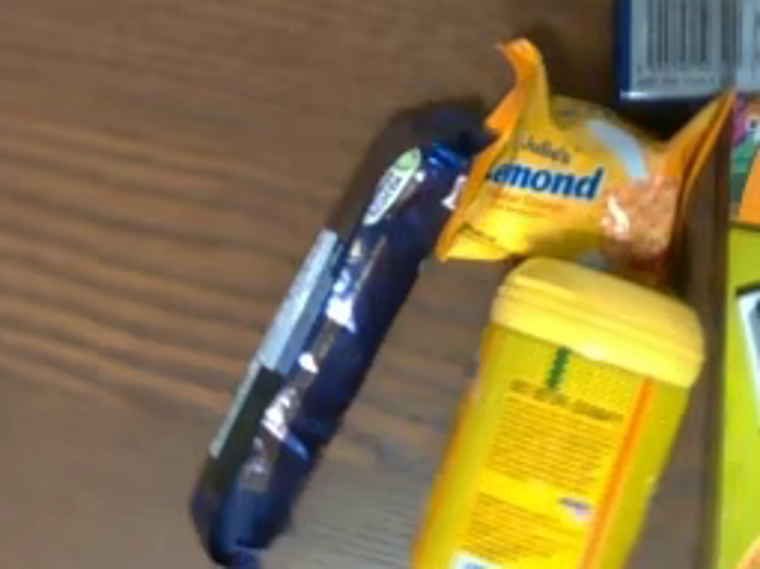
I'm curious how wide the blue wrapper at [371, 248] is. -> About 2.8 centimeters, judging by the image.
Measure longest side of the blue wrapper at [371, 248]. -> Roughly 14.3 centimeters.
